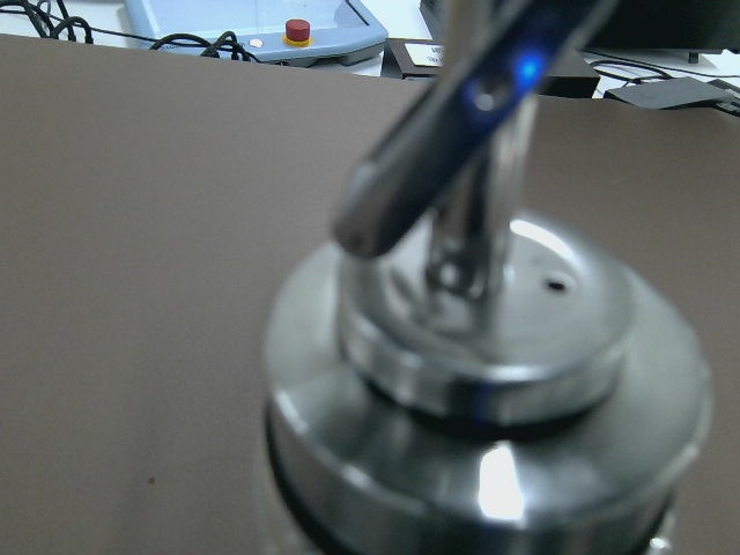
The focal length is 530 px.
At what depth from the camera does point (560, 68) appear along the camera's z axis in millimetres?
578

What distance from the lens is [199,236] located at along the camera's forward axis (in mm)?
297

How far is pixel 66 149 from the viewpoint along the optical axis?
333mm

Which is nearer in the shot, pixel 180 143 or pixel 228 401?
pixel 228 401

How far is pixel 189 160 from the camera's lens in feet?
1.12

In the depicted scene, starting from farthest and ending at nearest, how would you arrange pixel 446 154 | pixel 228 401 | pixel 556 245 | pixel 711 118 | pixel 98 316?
pixel 711 118 → pixel 98 316 → pixel 228 401 → pixel 556 245 → pixel 446 154

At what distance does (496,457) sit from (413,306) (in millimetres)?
33

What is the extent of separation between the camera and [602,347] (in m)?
0.10

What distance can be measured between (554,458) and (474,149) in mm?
60

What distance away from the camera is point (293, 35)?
608mm

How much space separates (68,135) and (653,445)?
36.6 centimetres

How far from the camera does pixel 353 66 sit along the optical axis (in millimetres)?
649

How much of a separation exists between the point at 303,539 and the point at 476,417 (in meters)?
0.05

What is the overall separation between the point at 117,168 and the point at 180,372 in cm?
15.8

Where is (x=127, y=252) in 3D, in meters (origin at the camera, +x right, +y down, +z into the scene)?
(-0.129, -0.012, 0.283)

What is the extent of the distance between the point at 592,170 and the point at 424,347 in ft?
1.11

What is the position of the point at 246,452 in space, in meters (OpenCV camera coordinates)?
(-0.051, 0.072, 0.218)

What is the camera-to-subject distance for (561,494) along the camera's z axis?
9.7 centimetres

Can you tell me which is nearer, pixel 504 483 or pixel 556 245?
pixel 504 483

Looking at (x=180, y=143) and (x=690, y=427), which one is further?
(x=180, y=143)

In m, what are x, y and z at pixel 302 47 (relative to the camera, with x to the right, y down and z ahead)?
(-0.079, -0.260, 0.609)

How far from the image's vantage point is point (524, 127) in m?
0.09

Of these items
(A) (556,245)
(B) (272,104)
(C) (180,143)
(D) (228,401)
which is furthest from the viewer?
(B) (272,104)
